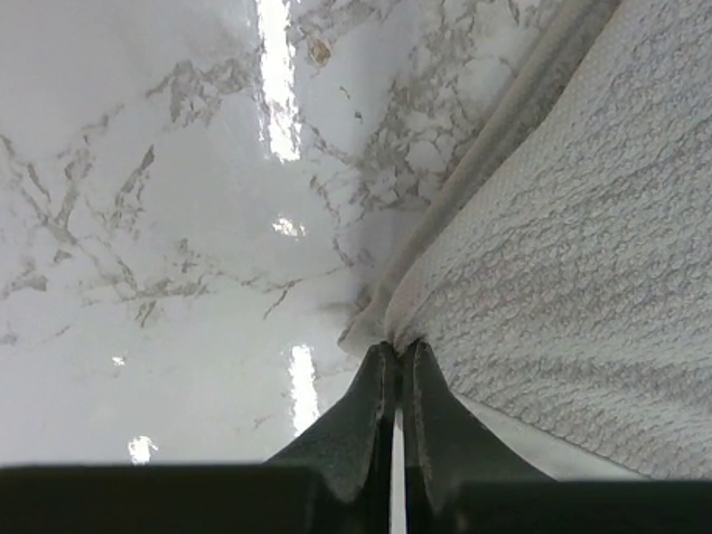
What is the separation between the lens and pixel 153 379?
186 millimetres

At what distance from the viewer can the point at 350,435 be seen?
9.0cm

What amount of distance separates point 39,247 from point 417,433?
0.391 ft

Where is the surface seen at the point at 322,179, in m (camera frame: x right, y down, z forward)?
(-0.008, -0.021, 0.146)

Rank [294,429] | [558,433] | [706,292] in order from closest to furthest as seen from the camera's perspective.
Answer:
1. [706,292]
2. [558,433]
3. [294,429]

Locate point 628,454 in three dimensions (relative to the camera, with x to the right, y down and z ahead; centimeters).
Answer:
(8.0, 5.5, 17.2)

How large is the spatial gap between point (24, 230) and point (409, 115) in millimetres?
101

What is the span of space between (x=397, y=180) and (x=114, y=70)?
66 millimetres

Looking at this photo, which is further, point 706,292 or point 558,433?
point 558,433

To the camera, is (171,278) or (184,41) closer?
(184,41)

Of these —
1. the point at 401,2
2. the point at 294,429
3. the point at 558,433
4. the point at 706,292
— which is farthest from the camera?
the point at 294,429

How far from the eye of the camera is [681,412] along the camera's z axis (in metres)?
0.164

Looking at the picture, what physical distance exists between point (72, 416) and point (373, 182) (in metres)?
0.126

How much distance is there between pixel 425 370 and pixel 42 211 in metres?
0.103

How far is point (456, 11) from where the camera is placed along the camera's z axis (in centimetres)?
12.3

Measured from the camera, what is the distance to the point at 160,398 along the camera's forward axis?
0.622 ft

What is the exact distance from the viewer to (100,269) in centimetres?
16.5

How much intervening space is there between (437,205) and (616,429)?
3.35 inches

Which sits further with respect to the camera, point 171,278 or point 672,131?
point 171,278

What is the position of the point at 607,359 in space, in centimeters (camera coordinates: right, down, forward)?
(6.7, 2.5, 15.7)

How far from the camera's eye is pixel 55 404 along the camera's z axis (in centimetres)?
19.4

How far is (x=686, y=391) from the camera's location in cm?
16.1

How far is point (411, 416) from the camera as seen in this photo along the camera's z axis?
0.322 ft
